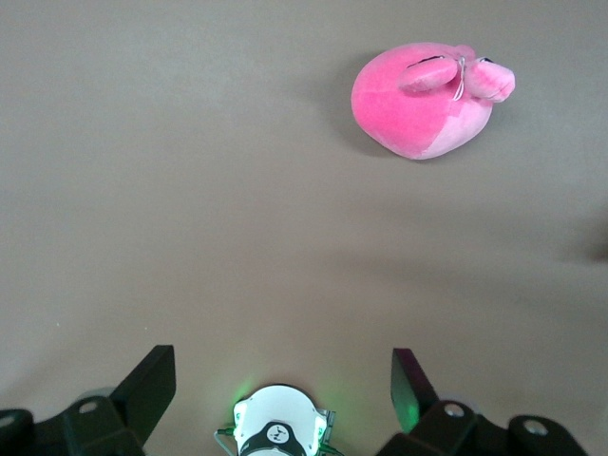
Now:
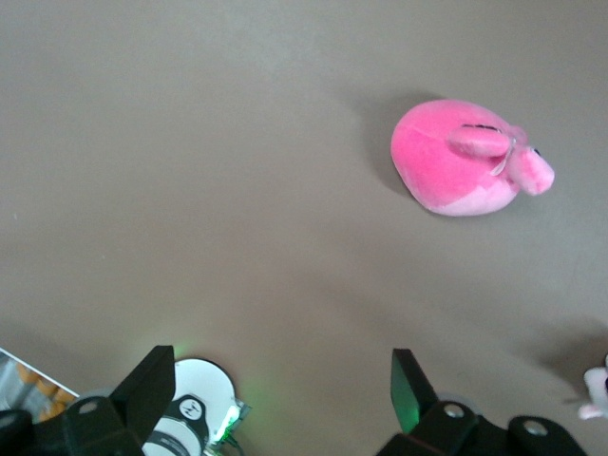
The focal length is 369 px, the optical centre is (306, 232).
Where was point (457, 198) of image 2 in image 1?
[434, 136]
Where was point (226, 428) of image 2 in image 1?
[319, 440]
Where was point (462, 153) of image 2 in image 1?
[417, 93]
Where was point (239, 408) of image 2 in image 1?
[324, 416]
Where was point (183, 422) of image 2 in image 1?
[275, 448]
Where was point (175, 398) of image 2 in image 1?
[261, 430]
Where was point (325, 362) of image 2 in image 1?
[384, 342]
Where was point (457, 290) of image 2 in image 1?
[479, 222]
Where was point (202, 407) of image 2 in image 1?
[288, 428]
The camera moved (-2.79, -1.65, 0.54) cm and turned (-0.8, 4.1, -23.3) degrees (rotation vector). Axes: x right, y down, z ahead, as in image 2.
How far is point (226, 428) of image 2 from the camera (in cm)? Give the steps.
In image 1: (319, 440)
Lens distortion: small
With the camera's turn undone = (319, 440) rotated by (0.8, -4.1, 23.3) degrees = (211, 418)
Parallax in x = 211 - 226 = -15 px
Pixels from centre = 211 - 306 = -95 px
Depth = (focal length · move right - pixels from centre · move ahead) / parallax = (369 · (-2.79) - (-95) · 0.54) / (-15) = (-1029.51 - (-51.3)) / (-15) = -978.21 / (-15) = 65.2 cm
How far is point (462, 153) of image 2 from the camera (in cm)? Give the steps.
In image 1: (417, 93)
Lens distortion: small
With the camera's turn undone = (417, 93) rotated by (0.8, -4.1, 23.3) degrees = (436, 140)
Parallax in x = 436 - 462 = -26 px
Pixels from centre = 436 - 306 = 130 px
Depth = (focal length · move right - pixels from centre · move ahead) / parallax = (369 · (-2.79) - 130 · 0.54) / (-26) = (-1029.51 - 70.2) / (-26) = -1099.71 / (-26) = 42.3 cm
